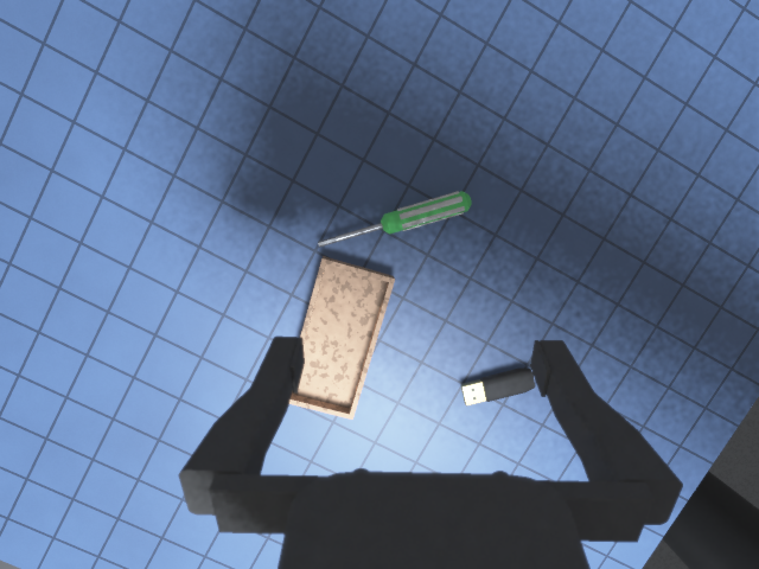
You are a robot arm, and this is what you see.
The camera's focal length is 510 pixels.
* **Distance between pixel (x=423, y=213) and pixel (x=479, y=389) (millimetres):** 105
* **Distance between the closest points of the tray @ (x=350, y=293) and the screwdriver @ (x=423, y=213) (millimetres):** 6
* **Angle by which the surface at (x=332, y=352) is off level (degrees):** 0
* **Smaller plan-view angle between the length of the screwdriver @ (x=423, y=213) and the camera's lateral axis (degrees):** 16
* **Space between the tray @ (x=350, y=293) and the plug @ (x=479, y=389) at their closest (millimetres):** 55
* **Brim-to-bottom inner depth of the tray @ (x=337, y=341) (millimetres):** 8
